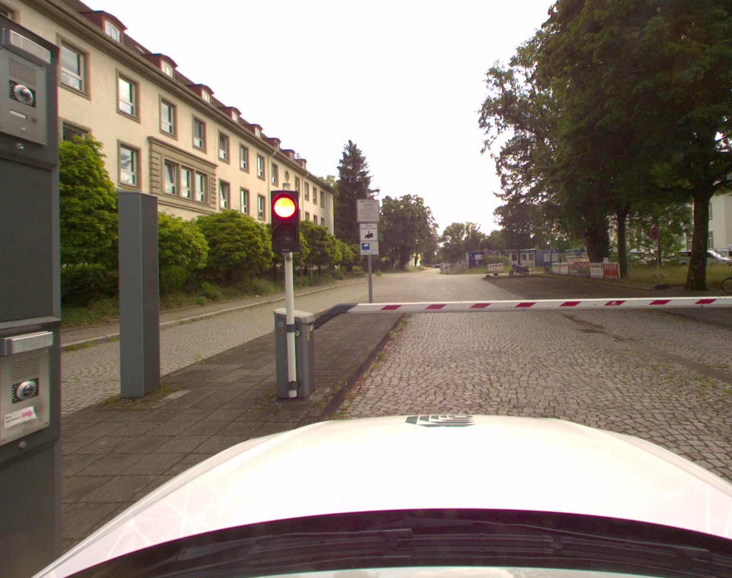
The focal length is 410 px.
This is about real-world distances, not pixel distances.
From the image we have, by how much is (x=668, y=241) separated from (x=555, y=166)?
29.0 meters

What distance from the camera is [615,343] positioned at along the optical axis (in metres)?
7.39

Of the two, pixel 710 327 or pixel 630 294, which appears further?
pixel 630 294

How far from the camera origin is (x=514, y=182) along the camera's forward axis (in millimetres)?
37426

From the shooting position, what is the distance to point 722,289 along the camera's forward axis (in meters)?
14.7

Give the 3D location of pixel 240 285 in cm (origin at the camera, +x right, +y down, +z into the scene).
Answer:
(-666, -27, 2429)

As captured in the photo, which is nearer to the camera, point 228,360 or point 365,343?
point 228,360

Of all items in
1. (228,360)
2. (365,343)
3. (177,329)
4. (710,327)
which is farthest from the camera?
(177,329)

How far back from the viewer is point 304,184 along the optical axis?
4791 cm

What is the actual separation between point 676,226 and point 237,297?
33.2 metres

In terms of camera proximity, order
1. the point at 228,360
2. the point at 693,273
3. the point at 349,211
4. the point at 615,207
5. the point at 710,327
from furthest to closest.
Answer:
the point at 349,211 > the point at 615,207 > the point at 693,273 > the point at 710,327 > the point at 228,360

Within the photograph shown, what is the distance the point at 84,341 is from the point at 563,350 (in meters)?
11.0

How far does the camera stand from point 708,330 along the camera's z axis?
7.79 m

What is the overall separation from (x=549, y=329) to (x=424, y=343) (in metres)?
3.58

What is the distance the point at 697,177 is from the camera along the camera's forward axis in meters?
12.9

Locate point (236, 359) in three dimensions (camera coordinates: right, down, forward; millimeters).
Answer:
(-1878, 1031, 6749)

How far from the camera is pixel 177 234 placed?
1640 cm

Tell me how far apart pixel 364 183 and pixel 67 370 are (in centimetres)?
4953

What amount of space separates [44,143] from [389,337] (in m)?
7.44

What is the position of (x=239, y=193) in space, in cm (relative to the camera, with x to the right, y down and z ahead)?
(-934, -732, 3311)

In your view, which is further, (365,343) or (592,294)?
(592,294)

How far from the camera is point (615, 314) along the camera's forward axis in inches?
450

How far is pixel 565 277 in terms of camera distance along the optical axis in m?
31.1
